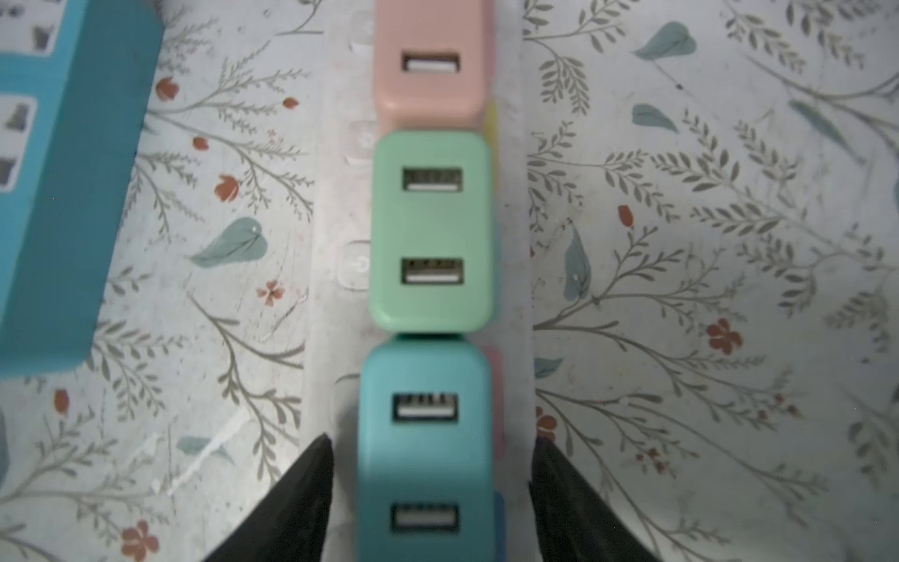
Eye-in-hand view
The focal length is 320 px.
Measuring in pixels up from the bottom edge of the photo, is the teal plug seen at (423, 370) at a greater height than the mint plug seen at (431, 224)? Answer in JSON.
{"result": "no"}
Suppose the lens is sharp at the distance of the teal plug seen at (423, 370). Is the white power strip seen at (341, 195) blurry from being in front of the focus or behind the focus? Answer in JSON.
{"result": "behind the focus"}
